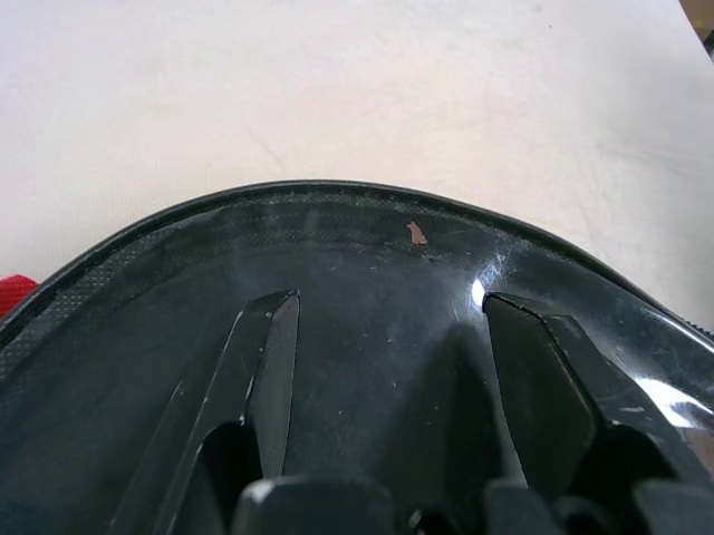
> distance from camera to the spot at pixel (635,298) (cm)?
10.8cm
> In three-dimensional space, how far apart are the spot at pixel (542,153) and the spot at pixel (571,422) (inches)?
5.6in
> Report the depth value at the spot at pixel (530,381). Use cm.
7.4cm
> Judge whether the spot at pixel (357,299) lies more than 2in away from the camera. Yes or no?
Yes
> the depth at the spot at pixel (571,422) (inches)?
2.4in
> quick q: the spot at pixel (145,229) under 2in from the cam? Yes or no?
No
